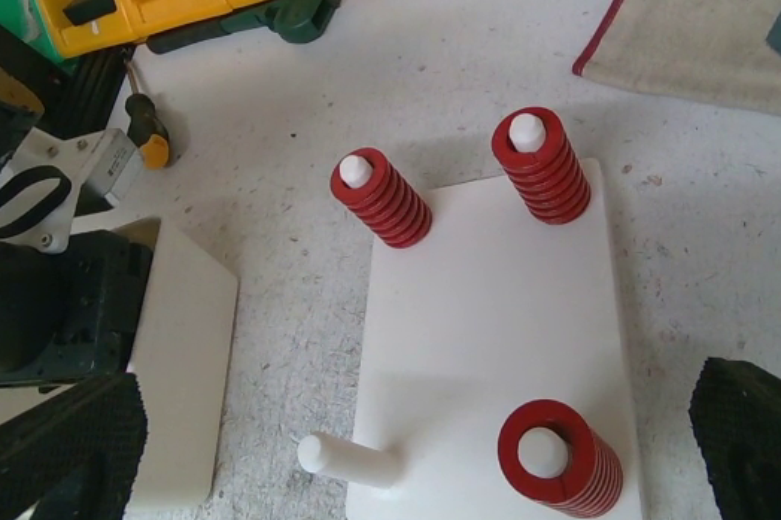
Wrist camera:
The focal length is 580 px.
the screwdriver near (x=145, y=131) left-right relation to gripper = left
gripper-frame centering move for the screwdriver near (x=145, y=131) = 20.7 cm to the left / 8.5 cm down
